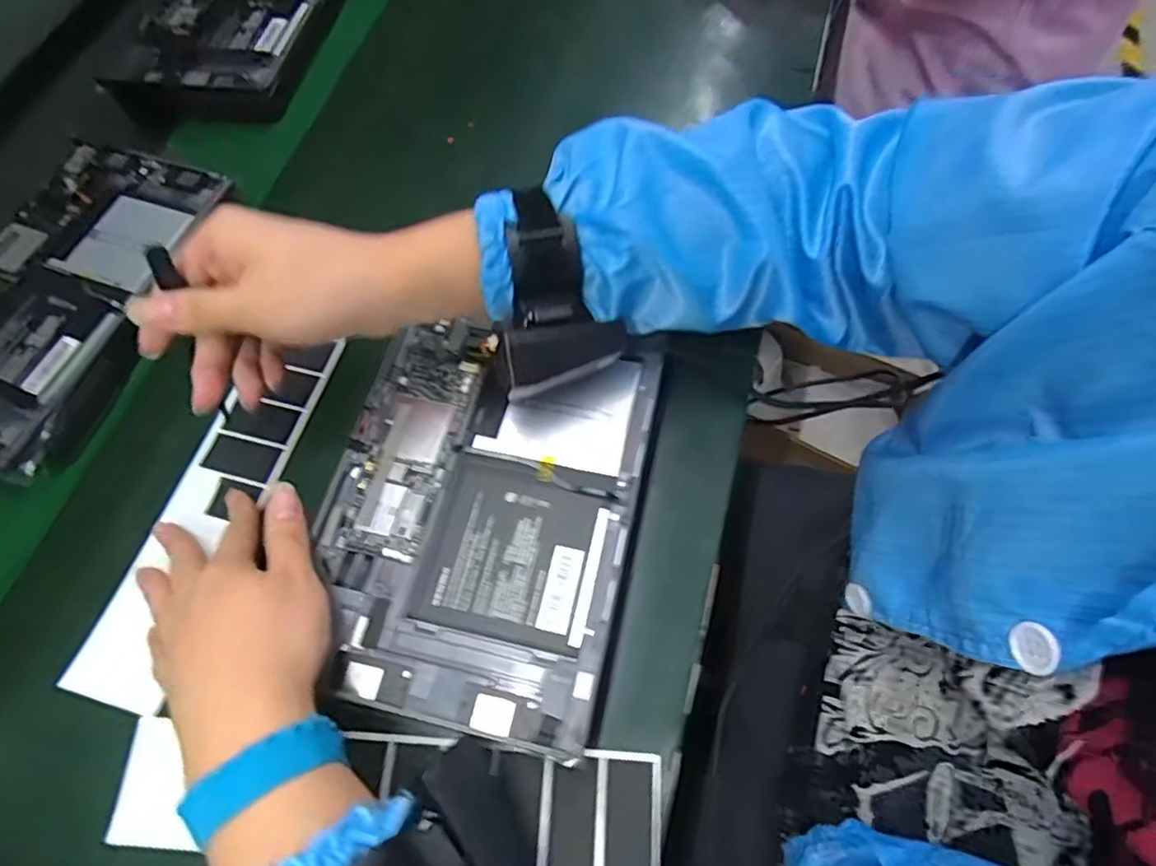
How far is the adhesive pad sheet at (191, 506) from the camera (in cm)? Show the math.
Edges: (292, 353), (109, 705)
Physical size ≈ 24.1 cm
Size in the image = √((292 - 109)² + (705 - 353)²) = 397 px
Focal length ≈ 630 px
Depth = focal length × physical size / size in the image = 630 × 24.1 / 397 = 38.2 cm
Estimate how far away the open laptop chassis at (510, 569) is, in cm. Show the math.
Edges: (485, 330), (403, 716)
Physical size ≈ 22.2 cm
Size in the image = √((485 - 403)² + (716 - 330)²) = 395 px
Depth = focal length × physical size / size in the image = 630 × 22.2 / 395 = 35.4 cm
